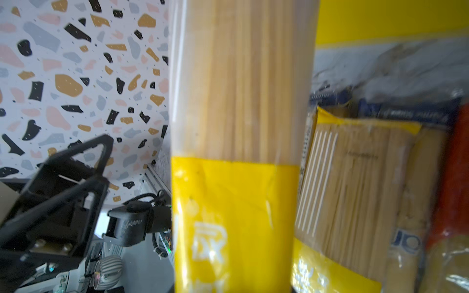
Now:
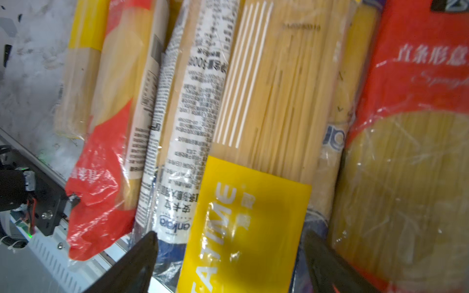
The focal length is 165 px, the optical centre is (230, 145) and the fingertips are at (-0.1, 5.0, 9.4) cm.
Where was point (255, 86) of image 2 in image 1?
[326, 193]
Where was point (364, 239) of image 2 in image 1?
out of view
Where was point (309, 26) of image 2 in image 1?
[367, 155]
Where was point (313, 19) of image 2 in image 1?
[371, 151]
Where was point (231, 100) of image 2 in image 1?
[307, 199]
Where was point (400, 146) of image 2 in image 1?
out of view
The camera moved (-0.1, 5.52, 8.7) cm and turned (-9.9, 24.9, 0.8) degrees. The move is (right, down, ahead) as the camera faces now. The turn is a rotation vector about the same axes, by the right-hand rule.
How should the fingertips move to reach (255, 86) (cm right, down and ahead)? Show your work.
In image 1: (326, 193)
Lens distortion: small, but non-square pixels can throw off triangulation
Depth ~ 12.3 cm
Right of the camera ~ 1.9 cm
Down from the camera ~ -4.1 cm
Offset = (right, down, depth) - fingertips = (1.9, -4.1, 12.3) - (-0.1, 5.0, 9.4) = (2.0, -9.1, 2.9) cm
Between the fingers? no
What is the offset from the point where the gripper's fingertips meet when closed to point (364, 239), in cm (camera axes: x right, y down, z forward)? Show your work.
In image 1: out of view, so can't triangulate
Depth ~ 11.8 cm
Right of the camera ~ 9.6 cm
Down from the camera ~ 6.4 cm
Offset = (right, down, depth) - fingertips = (9.6, 6.4, 11.8) - (-0.1, 5.0, 9.4) = (9.7, 1.4, 2.4) cm
Between the fingers? no
